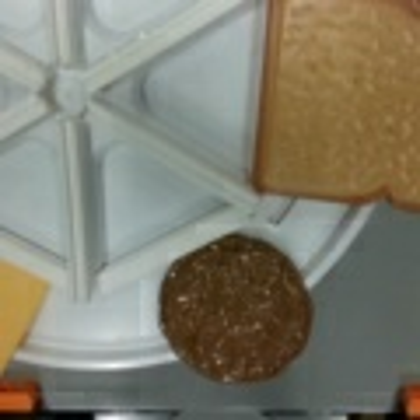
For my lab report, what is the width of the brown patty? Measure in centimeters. 6.9 centimeters
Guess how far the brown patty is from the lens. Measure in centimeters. 25.1 centimeters
